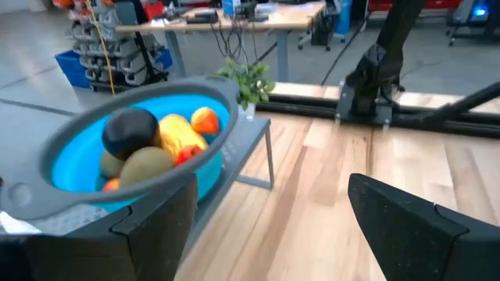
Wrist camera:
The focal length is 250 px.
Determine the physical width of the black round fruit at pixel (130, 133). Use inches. 2.1 in
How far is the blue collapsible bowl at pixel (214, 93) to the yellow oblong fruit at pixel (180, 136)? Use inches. 2.6 in
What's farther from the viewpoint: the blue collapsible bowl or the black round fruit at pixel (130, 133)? the blue collapsible bowl
